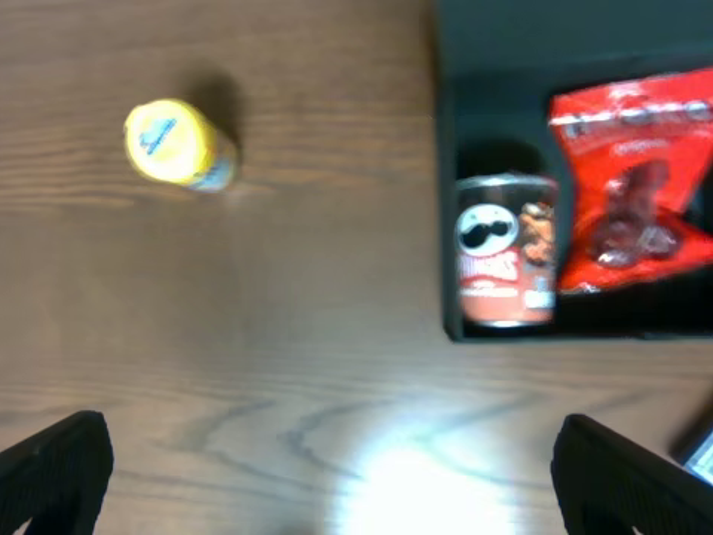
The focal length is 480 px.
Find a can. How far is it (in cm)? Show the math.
Location: (507, 201)
Edges: (504, 326), (506, 174)
Size in pixels = √((506 − 504)² + (326 − 174)²) = 152 px
True size ≈ 10.3 cm
Depth = focal length × true size ÷ size in pixels = 480 × 10.3 ÷ 152 = 32.5 cm
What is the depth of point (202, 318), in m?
0.43
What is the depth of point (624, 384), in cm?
37.6
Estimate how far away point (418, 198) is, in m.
0.40
